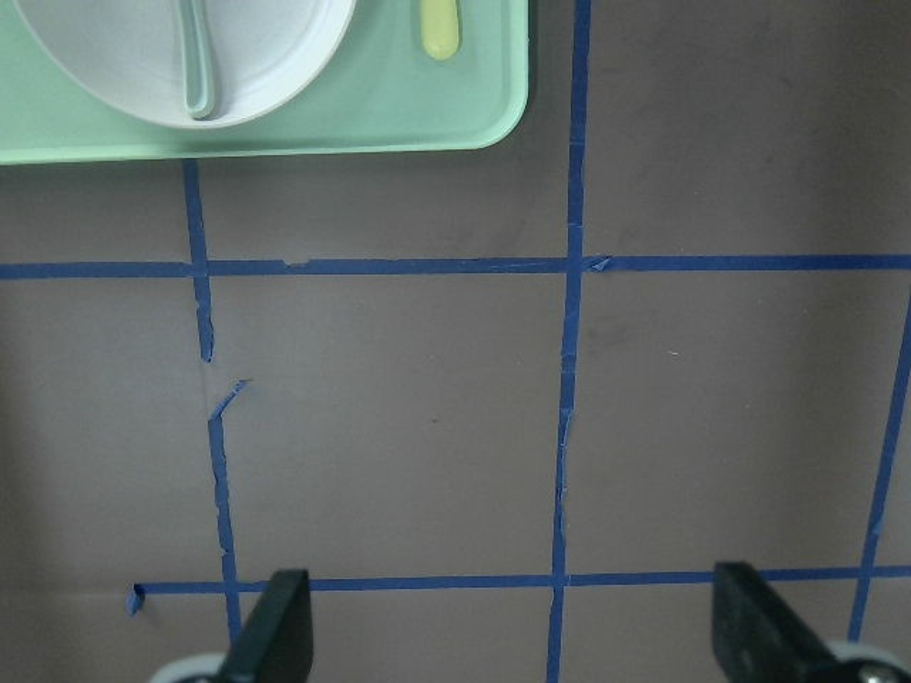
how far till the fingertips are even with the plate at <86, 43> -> 25 cm.
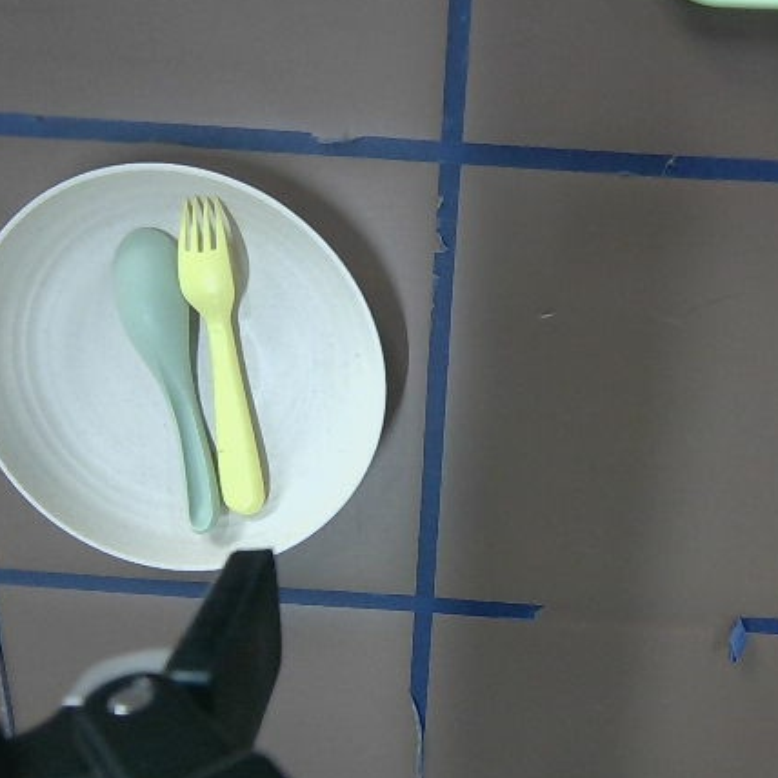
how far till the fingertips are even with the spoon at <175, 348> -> 24 cm.
